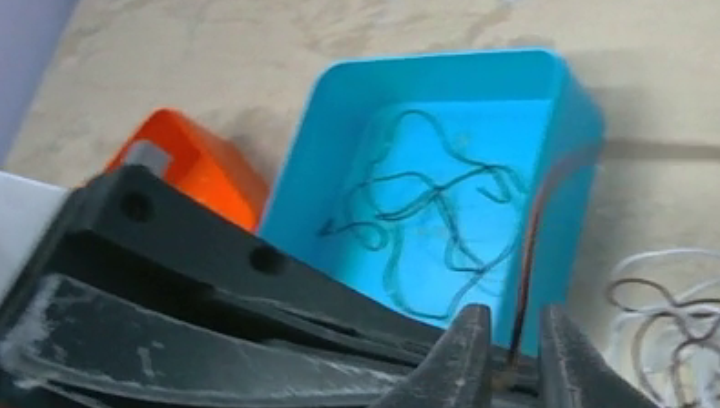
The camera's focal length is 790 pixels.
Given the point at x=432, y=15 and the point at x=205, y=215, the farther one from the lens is the point at x=432, y=15.
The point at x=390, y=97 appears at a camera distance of 54.7 centimeters.
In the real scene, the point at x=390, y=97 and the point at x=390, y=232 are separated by 9.6 centimeters, point to point.
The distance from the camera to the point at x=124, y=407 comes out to 19.2 centimeters.
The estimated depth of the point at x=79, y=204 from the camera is 20.5 centimeters.
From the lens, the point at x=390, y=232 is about 51.4 centimeters away.
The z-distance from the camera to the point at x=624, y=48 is 46.4 centimeters.
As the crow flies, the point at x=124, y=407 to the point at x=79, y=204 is 4.9 centimeters.
